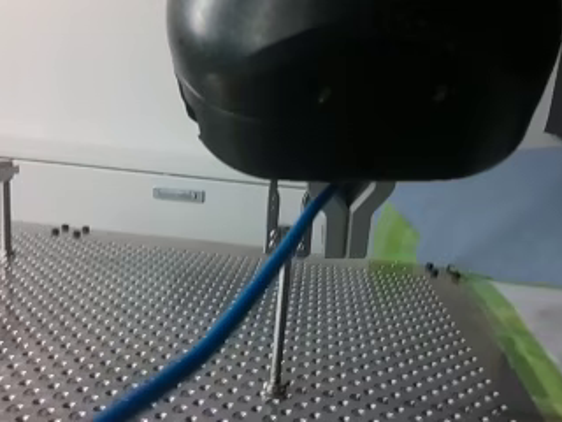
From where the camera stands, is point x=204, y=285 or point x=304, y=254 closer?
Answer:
point x=304, y=254
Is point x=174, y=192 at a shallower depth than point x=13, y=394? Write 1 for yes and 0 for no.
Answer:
0
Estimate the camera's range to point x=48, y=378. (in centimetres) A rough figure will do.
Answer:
38
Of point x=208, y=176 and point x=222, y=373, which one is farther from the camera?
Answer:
point x=208, y=176
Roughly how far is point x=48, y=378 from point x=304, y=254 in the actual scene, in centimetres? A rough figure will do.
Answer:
20
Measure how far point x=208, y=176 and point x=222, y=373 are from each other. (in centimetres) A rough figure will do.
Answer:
87
